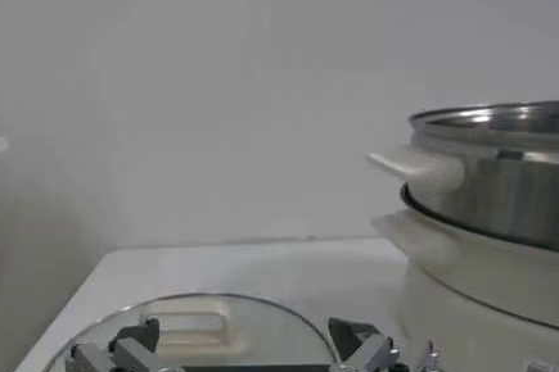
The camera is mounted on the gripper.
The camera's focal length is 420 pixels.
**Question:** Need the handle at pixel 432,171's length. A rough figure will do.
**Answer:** I'd put the handle at pixel 432,171 at 8 centimetres.

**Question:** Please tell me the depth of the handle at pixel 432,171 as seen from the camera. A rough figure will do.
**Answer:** The depth is 31 centimetres.

